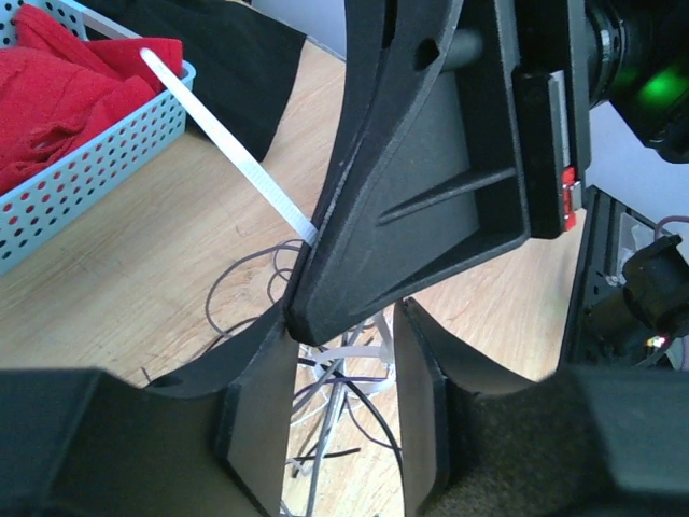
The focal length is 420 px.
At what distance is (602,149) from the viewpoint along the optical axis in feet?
2.248

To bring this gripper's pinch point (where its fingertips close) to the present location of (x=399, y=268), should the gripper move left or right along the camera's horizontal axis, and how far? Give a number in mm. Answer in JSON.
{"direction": "right", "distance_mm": 22}

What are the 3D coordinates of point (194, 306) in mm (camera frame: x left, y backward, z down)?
(137, -383, 43)

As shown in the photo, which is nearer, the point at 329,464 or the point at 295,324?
the point at 295,324

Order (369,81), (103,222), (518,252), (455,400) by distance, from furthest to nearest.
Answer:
(518,252) → (103,222) → (369,81) → (455,400)

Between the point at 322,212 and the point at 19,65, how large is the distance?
0.452 m

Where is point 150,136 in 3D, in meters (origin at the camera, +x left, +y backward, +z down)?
(0.202, -0.434, -0.128)

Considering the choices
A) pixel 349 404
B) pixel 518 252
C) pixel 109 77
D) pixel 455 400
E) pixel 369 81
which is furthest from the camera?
pixel 518 252

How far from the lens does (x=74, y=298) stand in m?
0.354

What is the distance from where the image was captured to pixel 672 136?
0.190 metres

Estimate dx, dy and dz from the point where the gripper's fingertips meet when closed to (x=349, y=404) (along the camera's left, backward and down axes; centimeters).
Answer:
(-1.0, -22.2, 11.0)

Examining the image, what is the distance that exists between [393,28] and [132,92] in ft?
1.155

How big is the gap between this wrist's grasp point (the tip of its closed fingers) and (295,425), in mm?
235

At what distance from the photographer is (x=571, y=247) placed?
0.610 metres

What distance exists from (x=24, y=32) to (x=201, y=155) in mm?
208

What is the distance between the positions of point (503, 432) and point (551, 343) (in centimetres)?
50.1

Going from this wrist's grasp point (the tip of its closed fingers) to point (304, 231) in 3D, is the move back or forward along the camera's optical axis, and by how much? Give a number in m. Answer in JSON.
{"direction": "back", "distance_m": 0.037}

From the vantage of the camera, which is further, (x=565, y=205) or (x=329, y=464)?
(x=329, y=464)

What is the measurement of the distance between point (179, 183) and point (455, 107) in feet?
1.299

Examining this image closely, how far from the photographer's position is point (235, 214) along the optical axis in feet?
1.501

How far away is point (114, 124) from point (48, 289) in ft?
0.500

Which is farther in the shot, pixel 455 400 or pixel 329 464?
pixel 329 464

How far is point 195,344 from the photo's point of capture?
0.363 m

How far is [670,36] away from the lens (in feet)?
0.598

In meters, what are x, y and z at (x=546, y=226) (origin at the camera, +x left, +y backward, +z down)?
(-0.064, -0.132, -0.010)

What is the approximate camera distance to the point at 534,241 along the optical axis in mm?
590

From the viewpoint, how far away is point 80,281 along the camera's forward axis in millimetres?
364
